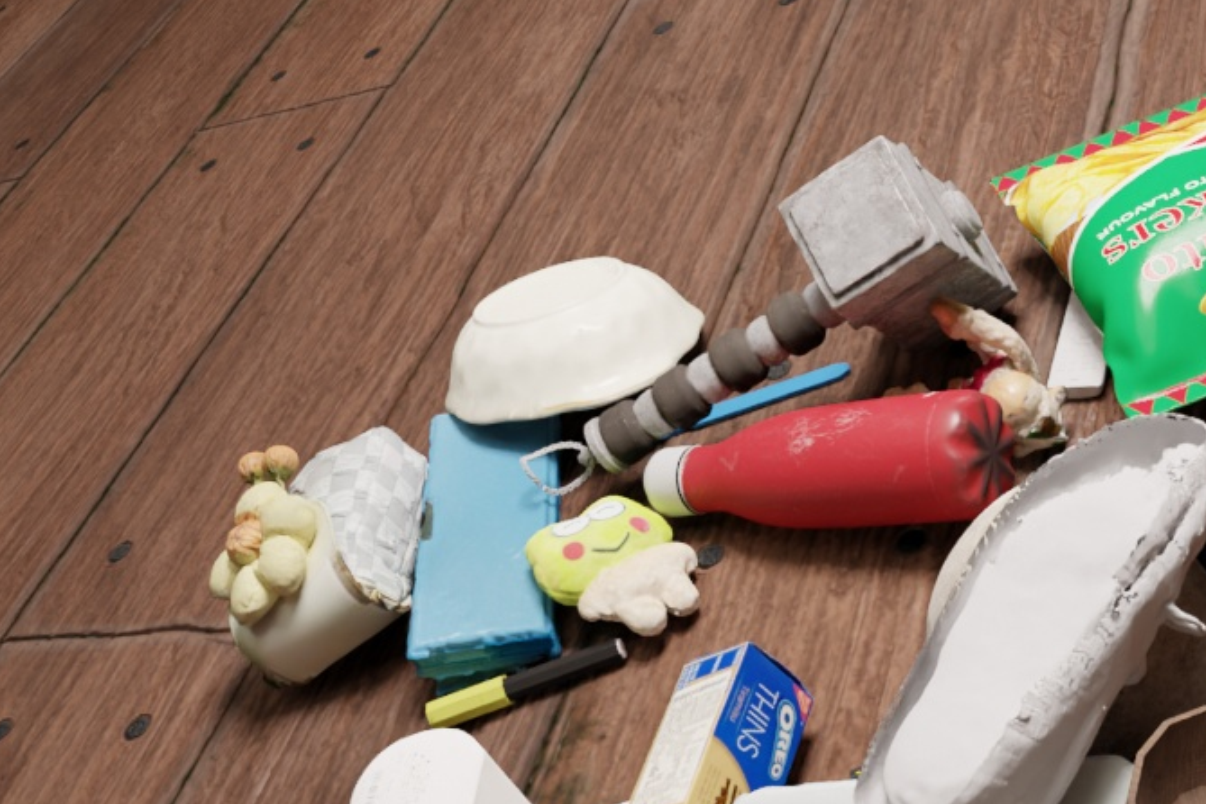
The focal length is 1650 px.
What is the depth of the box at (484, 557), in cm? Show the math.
Opposite edges: (447, 414), (447, 691)
True size ≈ 18.2 cm
Size in the image = 691 − 414 = 277 px
Depth = focal length × true size ÷ size in the image = 1650 × 18.2 ÷ 277 = 108.4 cm
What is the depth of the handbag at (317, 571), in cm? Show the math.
Opposite edges: (294, 448), (294, 685)
True size ≈ 15.4 cm
Size in the image = 685 − 448 = 237 px
Depth = focal length × true size ÷ size in the image = 1650 × 15.4 ÷ 237 = 107.2 cm
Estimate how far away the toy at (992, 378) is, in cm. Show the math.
Opposite edges: (951, 300), (1051, 449)
True size ≈ 10.6 cm
Size in the image = √((1051 − 951)² + (449 − 300)²) = 179 px
Depth = focal length × true size ÷ size in the image = 1650 × 10.6 ÷ 179 = 97.7 cm
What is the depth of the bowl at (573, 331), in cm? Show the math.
Opposite edges: (449, 362), (704, 313)
True size ≈ 18.1 cm
Size in the image = √((704 − 449)² + (362 − 313)²) = 260 px
Depth = focal length × true size ÷ size in the image = 1650 × 18.1 ÷ 260 = 114.9 cm
